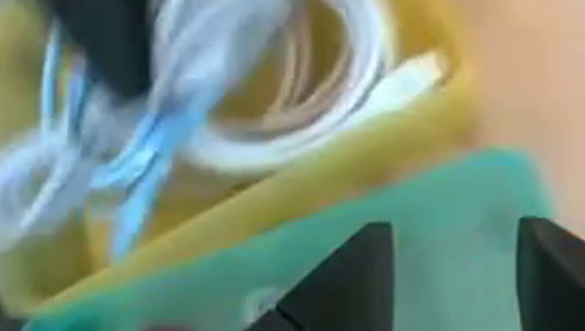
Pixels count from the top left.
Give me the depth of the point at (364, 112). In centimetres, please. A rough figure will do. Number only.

34

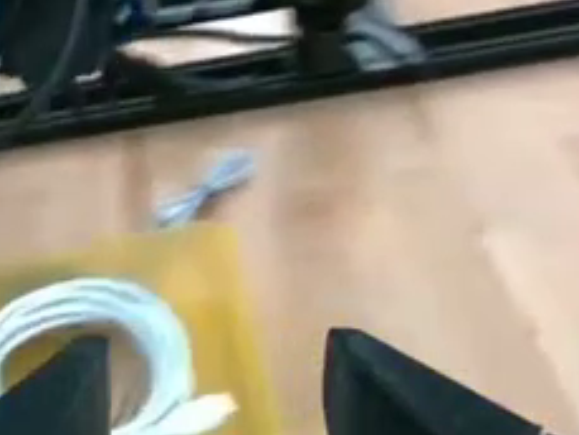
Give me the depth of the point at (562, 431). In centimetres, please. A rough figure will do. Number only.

50

